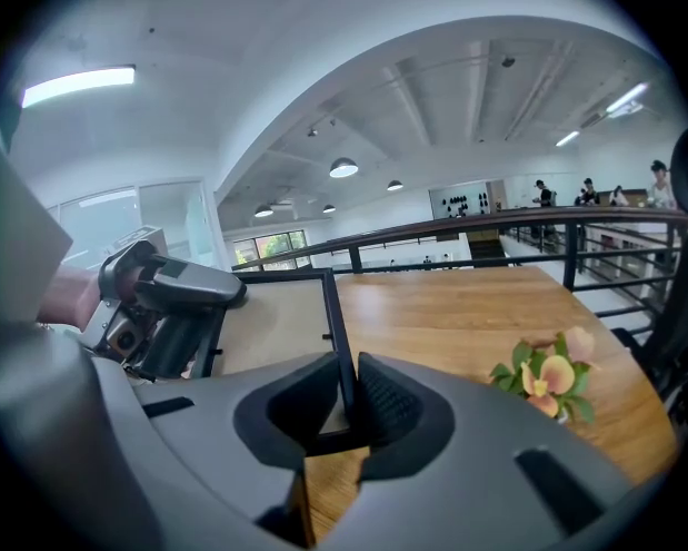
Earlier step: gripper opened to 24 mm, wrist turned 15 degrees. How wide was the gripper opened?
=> 24 mm
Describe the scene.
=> A gripper's dark-tipped jaws reach over a wooden table that holds a black-edged tray and some flowers, with another robotic gripper on the left. Beyond a dark railing is a large white room with hanging lamps, and a few people are visible on the right.
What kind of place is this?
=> It is a bright indoor space with white walls, beside a railing that overlooks a larger room.
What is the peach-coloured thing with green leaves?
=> It is a small bunch of flowers with leaves.
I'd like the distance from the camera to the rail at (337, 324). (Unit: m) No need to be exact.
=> 0.13
